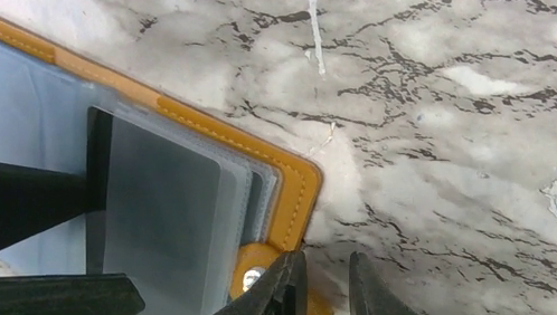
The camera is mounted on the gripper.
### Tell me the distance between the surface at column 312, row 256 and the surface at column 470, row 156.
6.0 centimetres

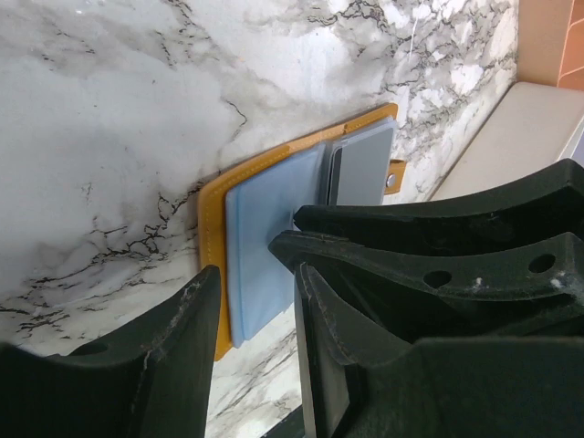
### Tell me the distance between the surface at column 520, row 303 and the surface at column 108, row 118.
14.0 centimetres

